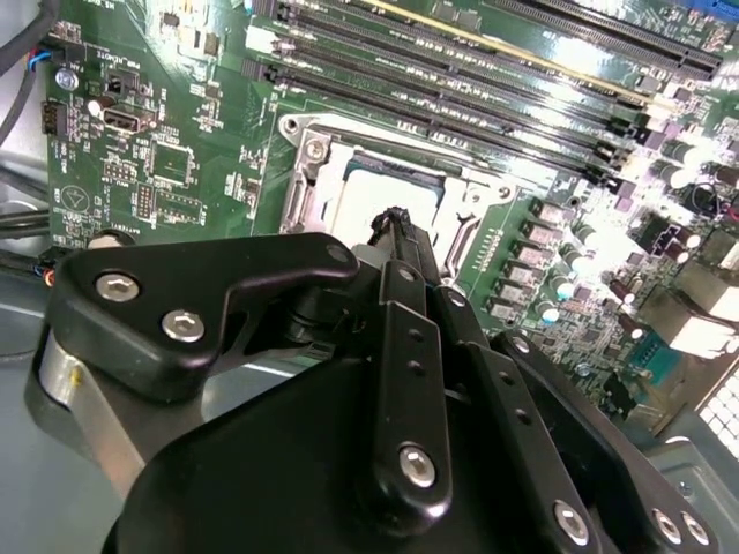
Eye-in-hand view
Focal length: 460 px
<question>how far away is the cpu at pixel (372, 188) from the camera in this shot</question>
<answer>It's about 7.5 inches away.</answer>
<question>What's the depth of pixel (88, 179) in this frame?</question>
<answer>About 7.8 inches.</answer>
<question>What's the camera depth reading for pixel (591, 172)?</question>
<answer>Maybe 7.4 inches.</answer>
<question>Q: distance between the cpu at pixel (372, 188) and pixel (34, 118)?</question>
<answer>Roughly 6.0 inches in a straight line.</answer>
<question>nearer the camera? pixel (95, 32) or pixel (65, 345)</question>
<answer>Pixel (65, 345).</answer>
